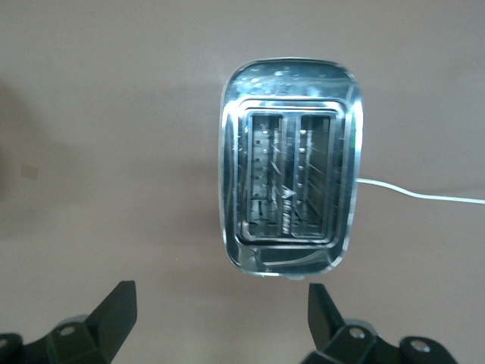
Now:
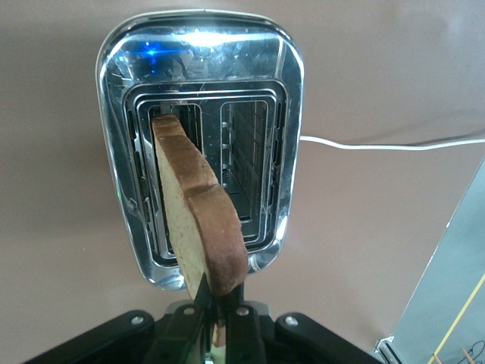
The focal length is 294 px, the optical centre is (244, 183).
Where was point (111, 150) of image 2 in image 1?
[222, 143]
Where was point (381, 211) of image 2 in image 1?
[465, 273]
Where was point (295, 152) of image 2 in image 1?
[356, 161]
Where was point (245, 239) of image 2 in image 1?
[311, 235]
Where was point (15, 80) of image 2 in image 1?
[162, 118]
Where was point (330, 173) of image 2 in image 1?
[400, 220]
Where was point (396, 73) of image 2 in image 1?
[464, 129]
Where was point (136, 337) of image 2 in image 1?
on the gripper
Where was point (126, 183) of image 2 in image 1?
[227, 168]
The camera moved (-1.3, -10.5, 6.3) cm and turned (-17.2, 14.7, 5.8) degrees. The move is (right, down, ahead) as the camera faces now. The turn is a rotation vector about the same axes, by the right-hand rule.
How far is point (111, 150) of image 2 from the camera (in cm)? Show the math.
Same point in image 1: (222, 143)
Lens distortion: small
Without the rotation = (222, 143) rotated by (17.2, -14.7, -5.8) degrees = (127, 47)
Disparity in y = 47 − 150 = -103 px
Pixels from centre = 47 − 183 = -136 px
Depth = (focal length × move down − pixels from centre × move ahead) / disparity = (294 × (-10.5) − (-136) × 6.3) / (-103) = (-3087 − (-856.8)) / (-103) = -2230.2 / (-103) = 21.7 cm
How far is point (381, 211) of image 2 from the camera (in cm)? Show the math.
Same point in image 1: (465, 273)
Lens distortion: small
Without the rotation = (465, 273) rotated by (17.2, -14.7, -5.8) degrees = (362, 161)
Disparity in y = 161 − 211 = -50 px
Pixels from centre = 161 − 183 = -22 px
Depth = (focal length × move down − pixels from centre × move ahead) / disparity = (294 × (-10.5) − (-22) × 6.3) / (-50) = (-3087 − (-138.6)) / (-50) = -2948.4 / (-50) = 59.0 cm
